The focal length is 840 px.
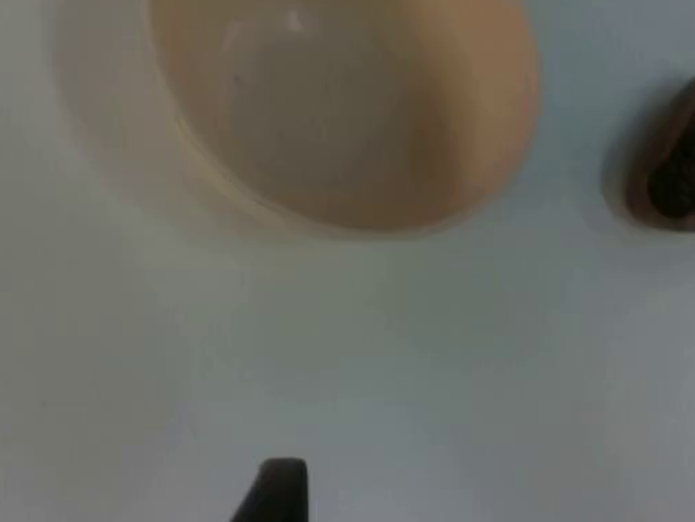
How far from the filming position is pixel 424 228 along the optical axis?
298mm

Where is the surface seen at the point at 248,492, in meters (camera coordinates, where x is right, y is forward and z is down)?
(-0.013, 0.109, 0.030)

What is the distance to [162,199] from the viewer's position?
0.33 metres

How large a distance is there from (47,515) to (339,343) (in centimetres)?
12.7

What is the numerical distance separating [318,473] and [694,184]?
0.23 metres

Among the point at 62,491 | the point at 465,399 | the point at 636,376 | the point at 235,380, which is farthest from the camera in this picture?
the point at 636,376

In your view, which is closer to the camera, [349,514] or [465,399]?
[349,514]

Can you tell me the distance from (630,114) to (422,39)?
0.12 m

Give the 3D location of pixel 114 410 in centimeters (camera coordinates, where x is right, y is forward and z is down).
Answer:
(-8.5, 30.4, 5.4)

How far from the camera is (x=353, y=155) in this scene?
0.37 meters

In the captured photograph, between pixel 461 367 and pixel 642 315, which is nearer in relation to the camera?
pixel 461 367

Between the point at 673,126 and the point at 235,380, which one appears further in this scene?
the point at 673,126

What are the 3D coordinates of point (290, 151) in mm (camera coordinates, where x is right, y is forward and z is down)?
(-24, 356, -46)

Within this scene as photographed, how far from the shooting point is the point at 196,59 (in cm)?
34.6

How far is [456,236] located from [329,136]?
7.1 centimetres

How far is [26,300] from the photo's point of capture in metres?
0.30

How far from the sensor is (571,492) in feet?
1.19

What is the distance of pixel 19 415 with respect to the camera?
0.957 feet

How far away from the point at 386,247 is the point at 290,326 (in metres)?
0.06

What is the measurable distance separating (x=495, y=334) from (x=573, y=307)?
0.04 m

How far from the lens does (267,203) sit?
0.934 feet

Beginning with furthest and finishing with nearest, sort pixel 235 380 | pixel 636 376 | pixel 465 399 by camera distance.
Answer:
pixel 636 376 → pixel 465 399 → pixel 235 380

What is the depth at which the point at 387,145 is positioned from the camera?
37.2 cm
